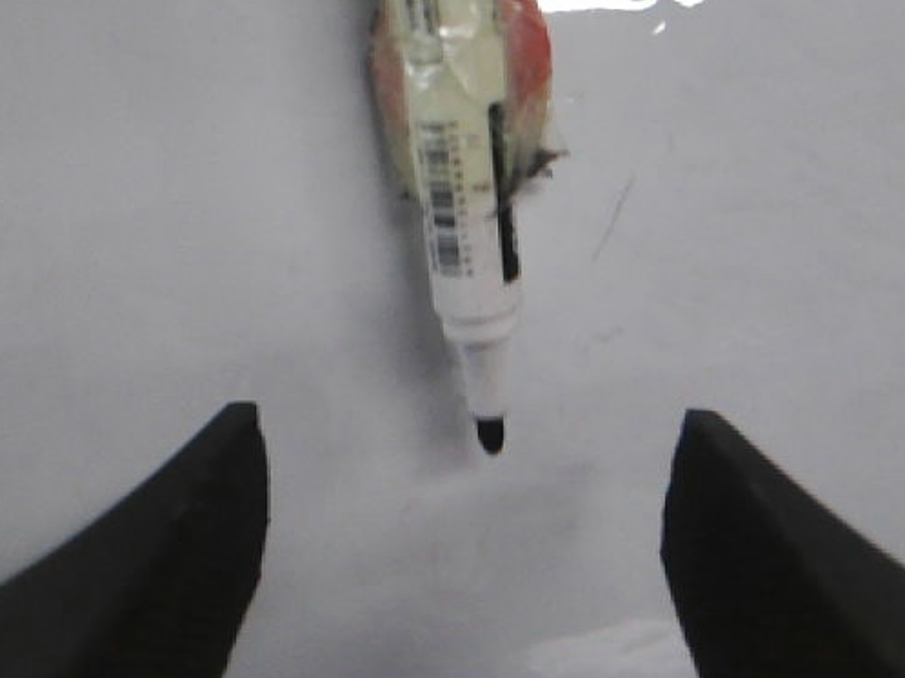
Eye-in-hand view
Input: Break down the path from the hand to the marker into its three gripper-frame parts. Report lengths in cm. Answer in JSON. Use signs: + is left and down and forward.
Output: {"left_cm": 0.1, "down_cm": -3.9, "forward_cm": 3.1}
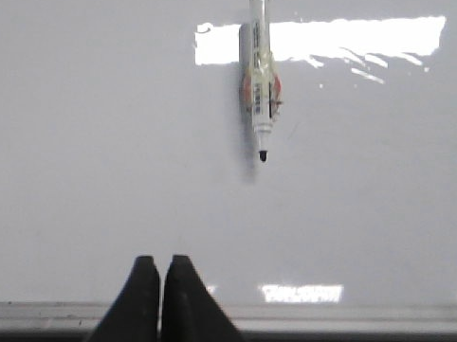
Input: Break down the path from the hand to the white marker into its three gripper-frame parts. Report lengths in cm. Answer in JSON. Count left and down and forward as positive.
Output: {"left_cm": -7.7, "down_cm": -1.0, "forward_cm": 24.8}
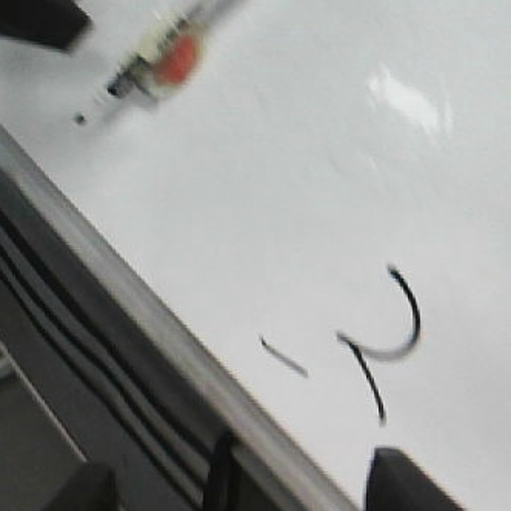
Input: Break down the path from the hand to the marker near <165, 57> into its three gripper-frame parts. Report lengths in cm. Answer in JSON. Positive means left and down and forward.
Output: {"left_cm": 3.9, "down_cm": -5.2, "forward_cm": 31.7}
